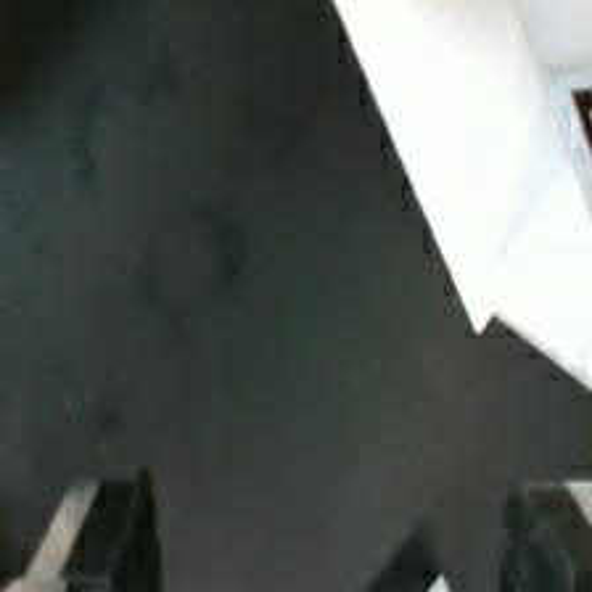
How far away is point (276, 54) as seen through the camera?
0.515 feet

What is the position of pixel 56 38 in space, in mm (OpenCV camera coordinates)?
(-86, -50, 147)

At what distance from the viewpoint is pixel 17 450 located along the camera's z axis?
0.162 m

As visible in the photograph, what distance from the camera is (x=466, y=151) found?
170 mm

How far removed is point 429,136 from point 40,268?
0.496ft

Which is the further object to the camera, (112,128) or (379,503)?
(379,503)

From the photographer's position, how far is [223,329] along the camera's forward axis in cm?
16.6

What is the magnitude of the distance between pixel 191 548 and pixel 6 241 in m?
0.097

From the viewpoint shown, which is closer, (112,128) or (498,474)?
(112,128)

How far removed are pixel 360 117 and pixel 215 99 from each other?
0.056 m

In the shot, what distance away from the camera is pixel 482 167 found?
17.1 centimetres

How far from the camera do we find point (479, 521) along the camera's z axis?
0.626ft

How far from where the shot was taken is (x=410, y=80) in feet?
0.537

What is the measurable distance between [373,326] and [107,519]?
0.120 m

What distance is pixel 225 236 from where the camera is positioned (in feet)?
0.532

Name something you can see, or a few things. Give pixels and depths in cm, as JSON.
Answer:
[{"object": "housing", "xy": [490, 159], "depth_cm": 17.1}]

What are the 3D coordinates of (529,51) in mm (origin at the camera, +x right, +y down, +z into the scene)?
(92, -54, 168)

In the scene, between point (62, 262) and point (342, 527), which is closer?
point (62, 262)
